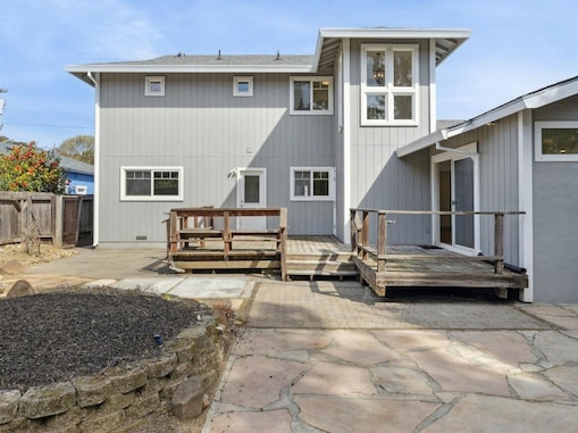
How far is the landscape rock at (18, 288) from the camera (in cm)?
461.7
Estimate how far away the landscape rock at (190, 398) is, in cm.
255.1
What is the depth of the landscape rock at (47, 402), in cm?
216.4
